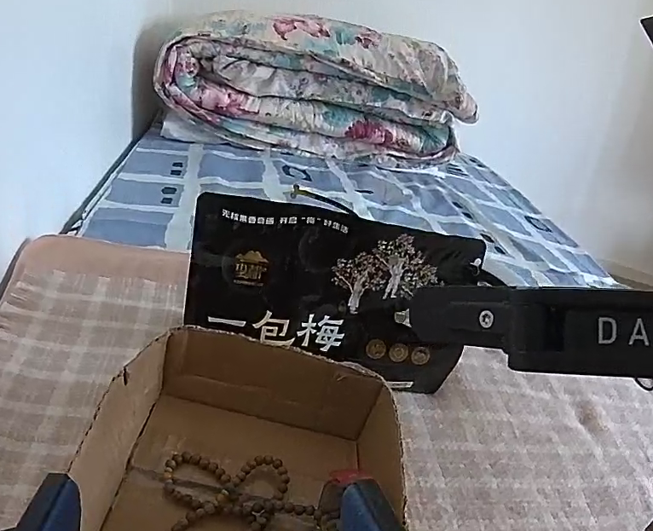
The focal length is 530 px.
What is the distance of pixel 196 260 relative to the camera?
385 mm

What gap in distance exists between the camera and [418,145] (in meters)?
1.229

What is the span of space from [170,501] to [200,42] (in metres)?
0.955

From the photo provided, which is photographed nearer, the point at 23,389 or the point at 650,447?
the point at 23,389

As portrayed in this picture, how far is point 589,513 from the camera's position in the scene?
1.194ft

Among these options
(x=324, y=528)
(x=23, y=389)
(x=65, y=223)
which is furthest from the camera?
(x=65, y=223)

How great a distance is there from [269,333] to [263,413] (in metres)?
0.066

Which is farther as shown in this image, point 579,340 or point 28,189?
point 28,189

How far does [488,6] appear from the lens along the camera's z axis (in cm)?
153.4

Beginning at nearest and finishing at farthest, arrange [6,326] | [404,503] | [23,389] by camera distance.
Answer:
[404,503]
[23,389]
[6,326]

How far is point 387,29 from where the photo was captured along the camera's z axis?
60.52 inches

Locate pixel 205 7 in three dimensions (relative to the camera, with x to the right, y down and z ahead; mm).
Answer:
(-314, -786, 1419)

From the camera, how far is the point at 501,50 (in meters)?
1.606

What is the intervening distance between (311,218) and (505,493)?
10.11 inches

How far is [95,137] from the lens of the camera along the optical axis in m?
0.774

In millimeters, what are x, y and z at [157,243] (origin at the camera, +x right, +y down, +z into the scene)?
(-211, -31, 641)

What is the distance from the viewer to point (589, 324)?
4.71 inches

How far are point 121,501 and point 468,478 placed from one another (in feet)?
0.836

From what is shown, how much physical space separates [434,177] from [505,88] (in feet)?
2.193

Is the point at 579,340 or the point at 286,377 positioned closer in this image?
the point at 579,340

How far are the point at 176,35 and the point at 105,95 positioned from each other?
0.272 meters

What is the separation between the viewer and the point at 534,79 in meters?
1.659

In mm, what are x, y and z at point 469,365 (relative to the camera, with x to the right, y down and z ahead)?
(148, 95, 517)
